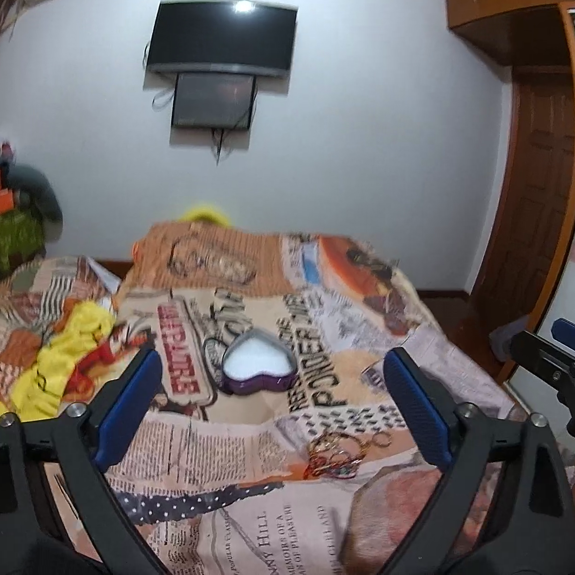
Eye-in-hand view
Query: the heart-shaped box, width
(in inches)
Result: 3.9
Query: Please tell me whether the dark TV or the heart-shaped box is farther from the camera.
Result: dark TV
